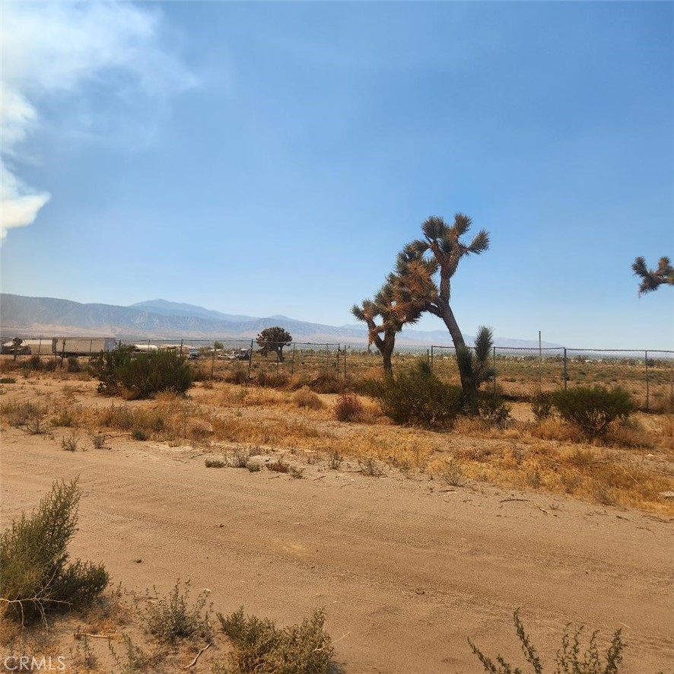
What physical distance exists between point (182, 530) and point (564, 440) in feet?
34.3

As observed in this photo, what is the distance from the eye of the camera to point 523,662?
3.39 metres

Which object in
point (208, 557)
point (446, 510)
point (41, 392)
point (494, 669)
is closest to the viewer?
point (494, 669)

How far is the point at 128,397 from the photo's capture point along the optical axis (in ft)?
63.9

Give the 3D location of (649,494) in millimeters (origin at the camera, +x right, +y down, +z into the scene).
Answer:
(5079, 2555, 7340)

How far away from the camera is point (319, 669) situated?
3045 millimetres

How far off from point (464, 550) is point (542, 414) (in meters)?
10.1

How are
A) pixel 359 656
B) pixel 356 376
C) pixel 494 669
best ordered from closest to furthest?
pixel 494 669, pixel 359 656, pixel 356 376

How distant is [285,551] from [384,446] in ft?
19.7

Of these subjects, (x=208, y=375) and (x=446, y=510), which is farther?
(x=208, y=375)

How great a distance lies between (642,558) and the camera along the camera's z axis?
5.03m

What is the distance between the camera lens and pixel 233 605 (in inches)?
161

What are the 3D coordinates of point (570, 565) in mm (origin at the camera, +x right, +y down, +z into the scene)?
(2521, 2472, 4879)

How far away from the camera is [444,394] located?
1454 cm

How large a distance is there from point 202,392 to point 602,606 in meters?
21.3

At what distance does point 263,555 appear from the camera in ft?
16.6

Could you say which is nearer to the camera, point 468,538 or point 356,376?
point 468,538

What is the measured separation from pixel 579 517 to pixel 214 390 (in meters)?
20.4

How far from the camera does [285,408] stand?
1800cm

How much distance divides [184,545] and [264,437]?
244 inches

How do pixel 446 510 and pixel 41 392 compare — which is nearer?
pixel 446 510

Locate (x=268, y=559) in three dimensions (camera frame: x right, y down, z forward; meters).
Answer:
(-0.76, 2.46, 4.98)

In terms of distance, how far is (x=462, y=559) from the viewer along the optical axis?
501 centimetres
